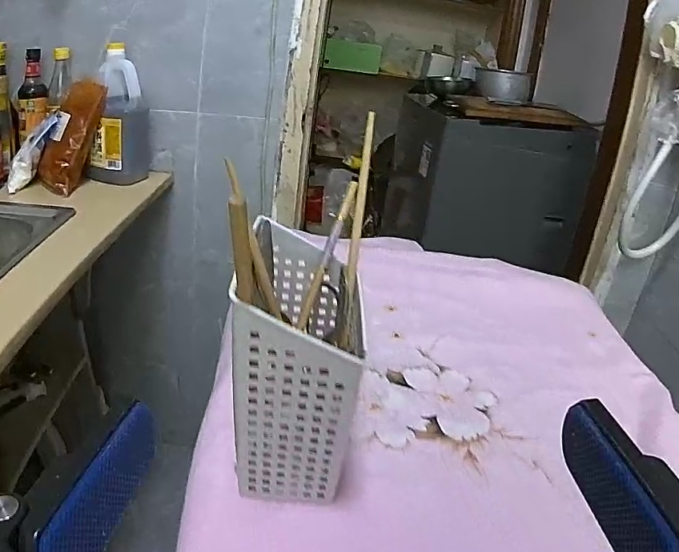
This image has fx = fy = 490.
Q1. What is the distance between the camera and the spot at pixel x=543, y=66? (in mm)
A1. 1715 millimeters

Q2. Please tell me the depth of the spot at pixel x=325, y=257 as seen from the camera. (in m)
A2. 0.345 meters

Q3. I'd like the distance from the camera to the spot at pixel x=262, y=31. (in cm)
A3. 79.3 centimeters

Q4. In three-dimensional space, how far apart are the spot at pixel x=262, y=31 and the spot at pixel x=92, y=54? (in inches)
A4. 13.2 inches

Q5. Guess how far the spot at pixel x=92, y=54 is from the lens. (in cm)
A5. 78.9 centimeters

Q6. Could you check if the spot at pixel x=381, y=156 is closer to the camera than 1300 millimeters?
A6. nope

